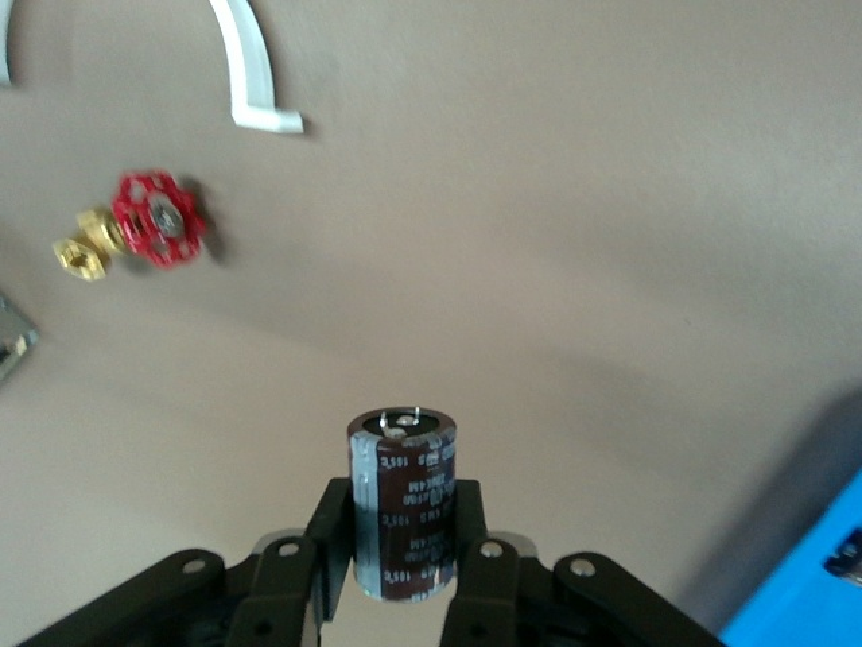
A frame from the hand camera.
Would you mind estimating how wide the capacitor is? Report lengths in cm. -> 2.7cm
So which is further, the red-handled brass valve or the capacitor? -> the red-handled brass valve
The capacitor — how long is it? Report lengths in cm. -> 5.1cm
